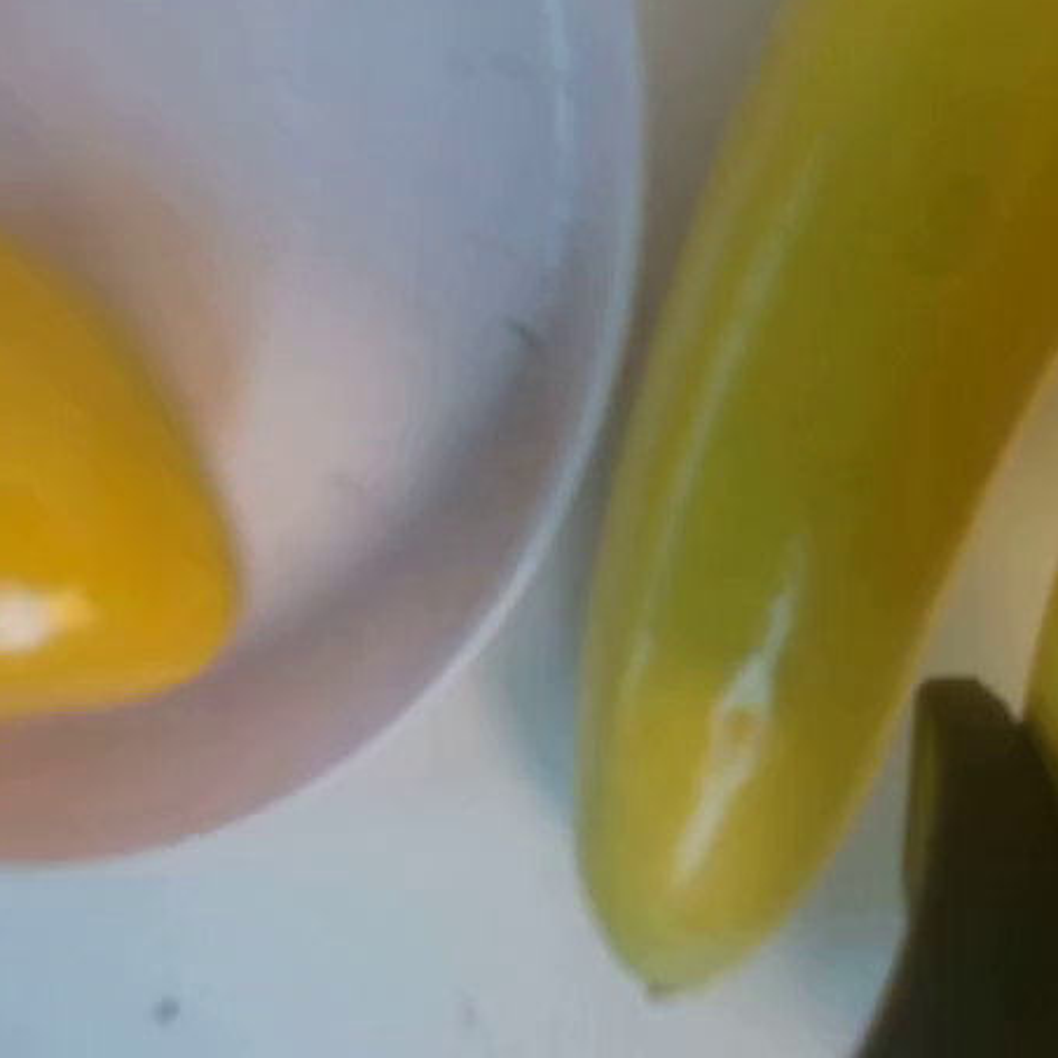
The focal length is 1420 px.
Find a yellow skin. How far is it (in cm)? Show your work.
Position in the image: (85, 555)
Endpoints: (86, 298), (86, 708)
Size in the image = 708 - 298 = 410 px
Physical size ≈ 4.4 cm
Distance from the camera = focal length × physical size / size in the image = 1420 × 4.4 / 410 = 15.2 cm
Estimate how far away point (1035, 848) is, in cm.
8.7
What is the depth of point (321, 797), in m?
0.198
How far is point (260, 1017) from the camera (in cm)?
21.1
